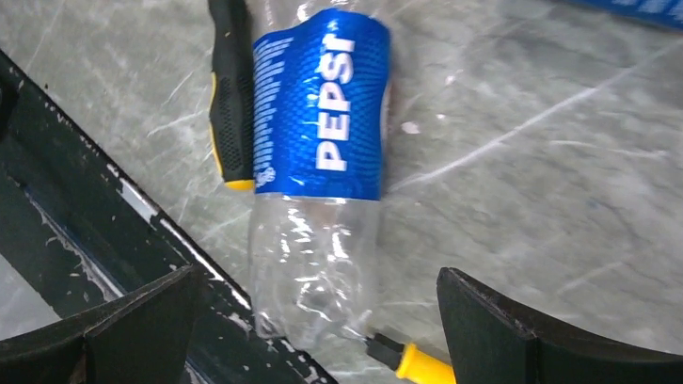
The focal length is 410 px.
Compute the depth of the bottle at (321, 60) in camera coordinates. Tell me briefly.

Estimated at 16.4 cm.

